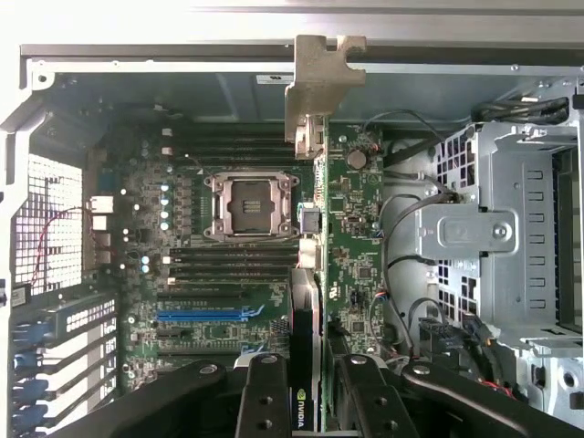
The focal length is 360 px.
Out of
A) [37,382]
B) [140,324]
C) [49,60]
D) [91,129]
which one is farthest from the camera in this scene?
[140,324]

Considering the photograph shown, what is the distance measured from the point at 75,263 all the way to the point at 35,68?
0.572 feet

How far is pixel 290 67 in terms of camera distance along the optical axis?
0.800 ft

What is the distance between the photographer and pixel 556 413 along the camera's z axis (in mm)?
286

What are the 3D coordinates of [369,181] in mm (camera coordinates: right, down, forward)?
(85, -46, 393)

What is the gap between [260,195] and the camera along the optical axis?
15.28 inches

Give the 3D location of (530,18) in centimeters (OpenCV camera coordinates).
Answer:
(28.0, -24.0, 41.6)

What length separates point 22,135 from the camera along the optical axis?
10.01 inches

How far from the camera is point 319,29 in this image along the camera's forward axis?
1.365ft

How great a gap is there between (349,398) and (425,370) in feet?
0.082

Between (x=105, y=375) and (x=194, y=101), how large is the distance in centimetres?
28.5

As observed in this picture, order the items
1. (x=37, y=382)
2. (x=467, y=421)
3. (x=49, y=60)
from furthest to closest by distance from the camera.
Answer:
(x=37, y=382) > (x=49, y=60) > (x=467, y=421)

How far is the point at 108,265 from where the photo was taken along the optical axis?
37.7cm

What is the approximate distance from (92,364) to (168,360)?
76 millimetres

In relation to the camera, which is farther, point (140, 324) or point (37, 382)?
point (140, 324)

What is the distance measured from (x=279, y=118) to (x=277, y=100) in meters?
0.051

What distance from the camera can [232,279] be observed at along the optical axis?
38.4 cm

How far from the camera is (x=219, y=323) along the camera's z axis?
1.266 feet

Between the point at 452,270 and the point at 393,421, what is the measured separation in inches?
12.88

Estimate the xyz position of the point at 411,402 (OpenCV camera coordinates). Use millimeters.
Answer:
(32, 47, 93)

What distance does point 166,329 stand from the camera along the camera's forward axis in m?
0.383

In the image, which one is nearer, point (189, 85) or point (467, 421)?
point (467, 421)

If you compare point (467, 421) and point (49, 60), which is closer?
point (467, 421)
